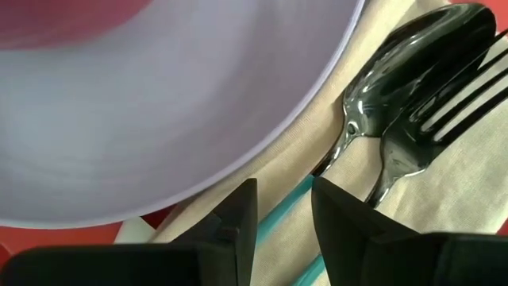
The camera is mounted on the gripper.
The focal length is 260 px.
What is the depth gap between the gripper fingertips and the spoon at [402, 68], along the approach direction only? ~0.016 meters
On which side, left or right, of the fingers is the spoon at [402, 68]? Right
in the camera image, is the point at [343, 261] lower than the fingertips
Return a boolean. True
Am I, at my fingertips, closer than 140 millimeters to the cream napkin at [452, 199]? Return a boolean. True
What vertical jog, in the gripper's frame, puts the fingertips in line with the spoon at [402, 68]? Up by 0.047 meters
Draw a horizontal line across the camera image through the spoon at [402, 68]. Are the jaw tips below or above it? Below
